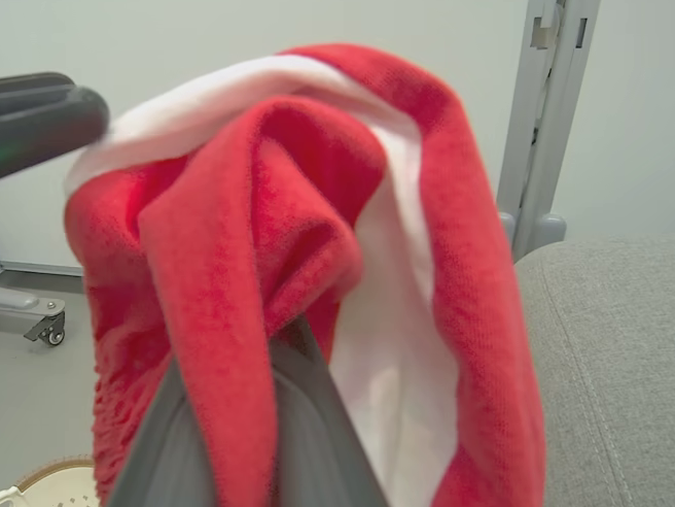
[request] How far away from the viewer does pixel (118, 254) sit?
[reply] 92 millimeters
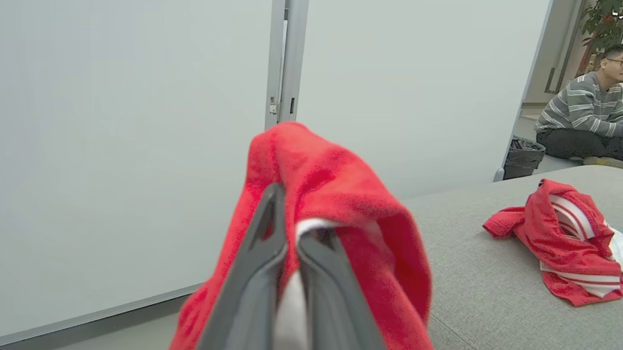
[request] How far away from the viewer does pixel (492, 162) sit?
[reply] 1374 millimeters
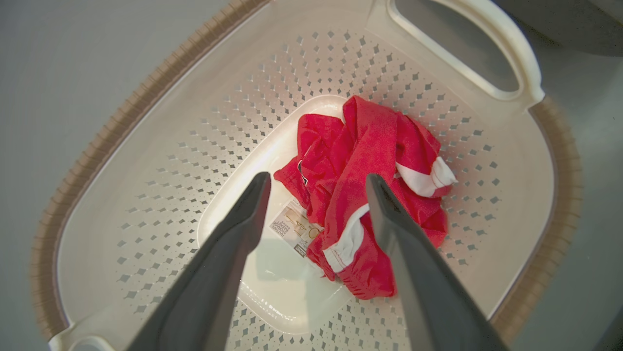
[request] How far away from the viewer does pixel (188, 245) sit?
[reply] 242 millimeters
